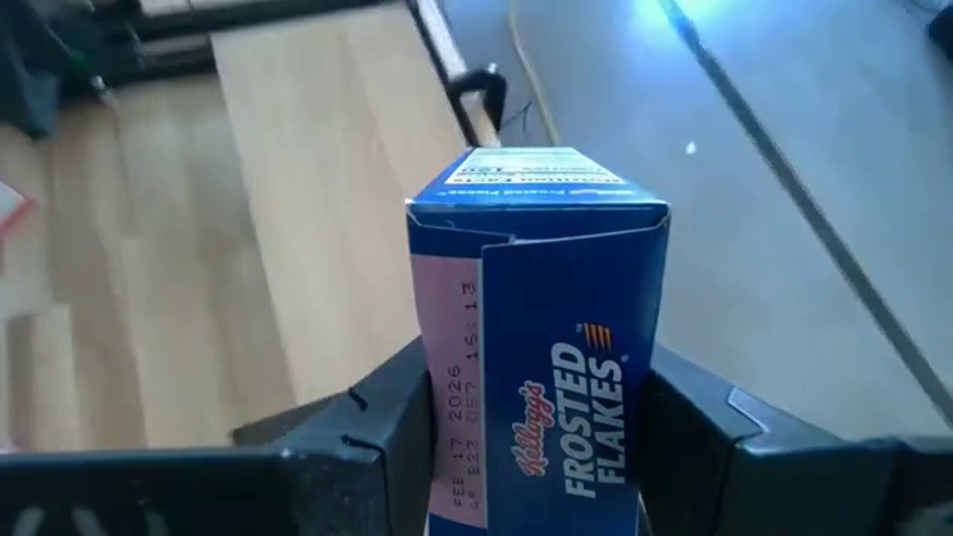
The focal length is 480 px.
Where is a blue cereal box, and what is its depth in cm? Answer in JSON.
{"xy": [541, 233], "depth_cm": 7.5}
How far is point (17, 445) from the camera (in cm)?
34.8
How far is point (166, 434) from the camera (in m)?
0.362
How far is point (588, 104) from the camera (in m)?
1.657
